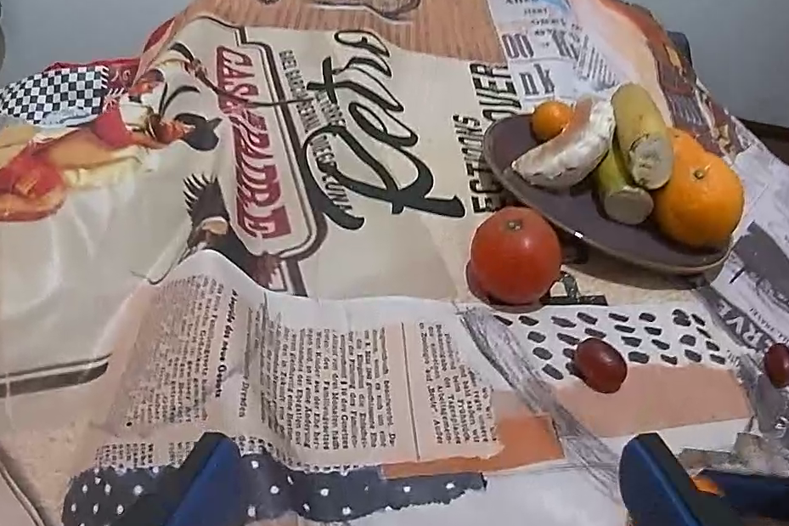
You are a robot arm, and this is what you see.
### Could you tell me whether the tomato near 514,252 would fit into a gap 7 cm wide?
yes

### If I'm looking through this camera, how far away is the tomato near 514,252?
Somewhere near 0.256 m.

